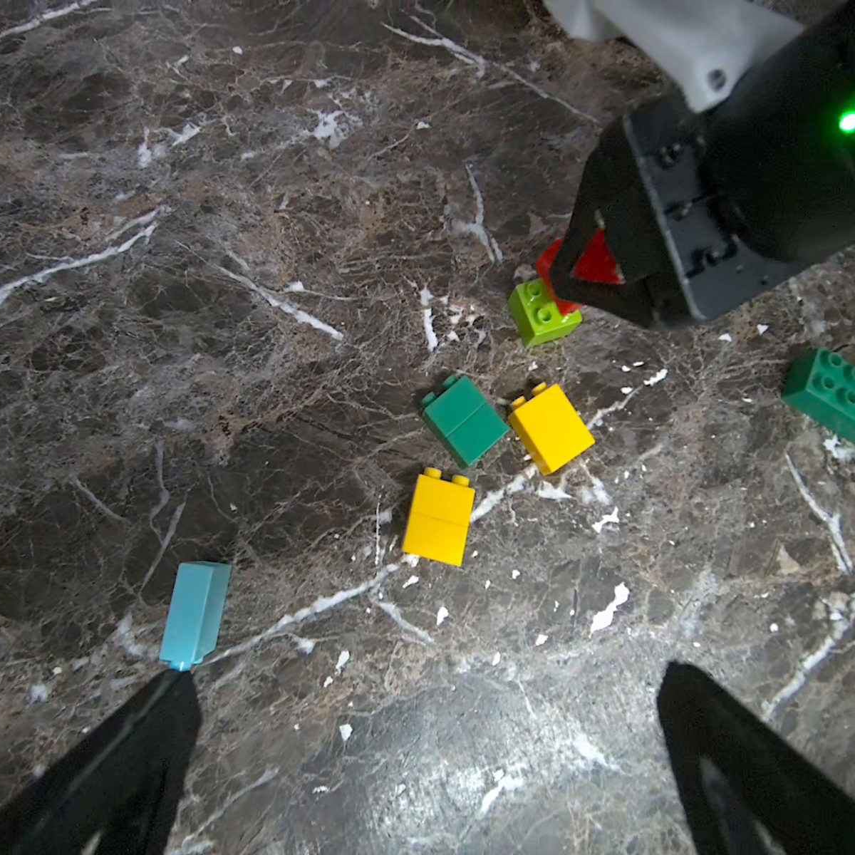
Question: In a left-right mirrored copy of the photo, which side of the pale blue brick at (193, 615) is the dark green brick at (464, 421) on, left or right?
Answer: left

Question: If paper is unrolled rightward across the image from beyond both, which of the pale blue brick at (193, 615) or the dark green brick at (464, 421) vanishes under it first?
Answer: the pale blue brick

